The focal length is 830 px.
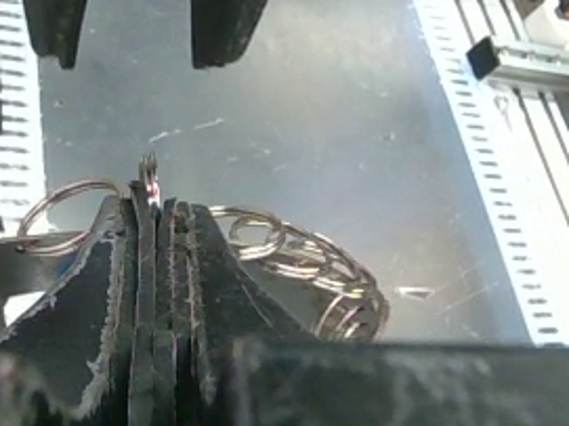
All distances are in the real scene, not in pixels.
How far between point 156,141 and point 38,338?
44.4 cm

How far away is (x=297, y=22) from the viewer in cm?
62.9

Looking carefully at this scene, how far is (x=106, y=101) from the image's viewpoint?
0.510 meters

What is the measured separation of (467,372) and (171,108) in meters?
0.509

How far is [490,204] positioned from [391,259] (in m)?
0.116

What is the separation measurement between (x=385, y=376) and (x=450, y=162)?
2.043 feet

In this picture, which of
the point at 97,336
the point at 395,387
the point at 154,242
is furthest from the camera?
the point at 154,242

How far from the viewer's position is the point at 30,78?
48.7cm

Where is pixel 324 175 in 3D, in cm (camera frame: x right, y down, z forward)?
(2.6, -2.7, 57.4)

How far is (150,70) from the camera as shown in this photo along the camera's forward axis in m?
0.539

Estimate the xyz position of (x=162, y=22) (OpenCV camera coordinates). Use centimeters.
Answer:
(-8.5, -13.3, 56.2)

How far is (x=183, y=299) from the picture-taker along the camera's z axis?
9.5cm

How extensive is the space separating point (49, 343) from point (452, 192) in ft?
1.878

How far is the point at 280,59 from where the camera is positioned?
60.3 centimetres

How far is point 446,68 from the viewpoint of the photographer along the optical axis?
69.3 centimetres

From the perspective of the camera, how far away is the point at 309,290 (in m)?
0.180

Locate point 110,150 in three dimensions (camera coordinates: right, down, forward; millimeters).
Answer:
(-107, -38, 496)

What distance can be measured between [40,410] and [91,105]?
19.21 inches

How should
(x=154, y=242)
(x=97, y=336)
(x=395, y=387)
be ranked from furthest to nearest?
(x=154, y=242)
(x=97, y=336)
(x=395, y=387)

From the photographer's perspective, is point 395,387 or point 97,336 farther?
point 97,336

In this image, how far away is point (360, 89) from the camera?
63.1 centimetres

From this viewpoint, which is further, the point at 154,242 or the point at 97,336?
the point at 154,242
